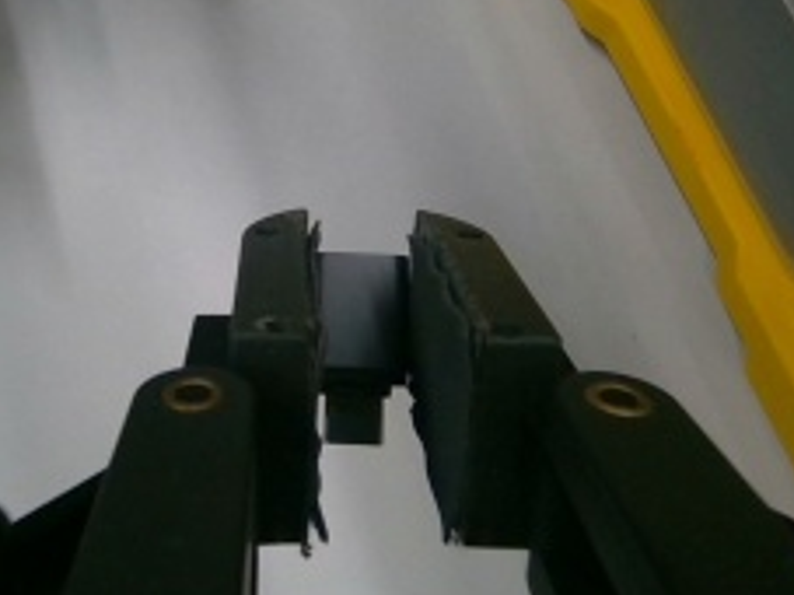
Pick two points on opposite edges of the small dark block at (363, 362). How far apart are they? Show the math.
Physical size ~ 2.3 cm
Edges: (363, 253), (363, 442)
Size in the image = 442 - 253 = 189 px
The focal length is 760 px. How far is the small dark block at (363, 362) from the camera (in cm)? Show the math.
Depth = focal length * physical size / size in the image = 760 * 2.3 / 189 = 9.2 cm
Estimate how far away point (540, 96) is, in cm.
25.7
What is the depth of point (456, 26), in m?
0.27
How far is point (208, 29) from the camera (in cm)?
27.6
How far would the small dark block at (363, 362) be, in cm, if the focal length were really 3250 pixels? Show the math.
Depth = focal length * physical size / size in the image = 3250 * 2.3 / 189 = 39.6 cm
